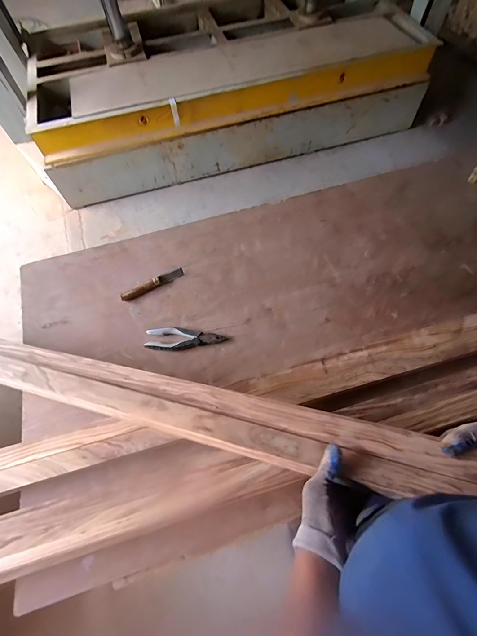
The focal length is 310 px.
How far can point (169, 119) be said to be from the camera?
162.2 cm

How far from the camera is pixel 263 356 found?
767 mm

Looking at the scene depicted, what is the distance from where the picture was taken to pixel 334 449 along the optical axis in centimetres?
47.0

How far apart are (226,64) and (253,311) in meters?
1.539

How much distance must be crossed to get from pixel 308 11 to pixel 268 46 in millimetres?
366

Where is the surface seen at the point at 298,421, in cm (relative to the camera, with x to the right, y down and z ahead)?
(10.3, 17.7, 52.6)

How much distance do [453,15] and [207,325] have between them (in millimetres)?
2464

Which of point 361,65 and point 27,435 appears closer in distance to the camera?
point 27,435

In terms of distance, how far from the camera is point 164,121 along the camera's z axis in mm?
1625

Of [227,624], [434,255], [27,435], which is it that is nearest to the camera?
[27,435]

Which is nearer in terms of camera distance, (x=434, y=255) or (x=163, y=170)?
(x=434, y=255)

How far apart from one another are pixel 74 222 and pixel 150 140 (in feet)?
2.177

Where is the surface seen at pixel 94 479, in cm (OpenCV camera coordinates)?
(-30.8, 34.5, 66.1)

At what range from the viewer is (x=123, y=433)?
657 millimetres

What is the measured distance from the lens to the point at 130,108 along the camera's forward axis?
61.05 inches

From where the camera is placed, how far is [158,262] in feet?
2.865

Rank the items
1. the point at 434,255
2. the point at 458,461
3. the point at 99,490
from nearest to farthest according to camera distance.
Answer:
the point at 458,461
the point at 99,490
the point at 434,255

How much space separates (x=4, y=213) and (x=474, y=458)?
244.8 centimetres

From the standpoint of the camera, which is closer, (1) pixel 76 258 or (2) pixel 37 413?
(2) pixel 37 413

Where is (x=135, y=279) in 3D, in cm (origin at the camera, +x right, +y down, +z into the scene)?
(-28.8, -10.9, 86.5)

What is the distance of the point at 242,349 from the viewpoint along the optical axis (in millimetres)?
778

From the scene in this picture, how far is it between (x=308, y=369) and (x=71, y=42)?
236.7 centimetres

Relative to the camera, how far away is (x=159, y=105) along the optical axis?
61.47 inches
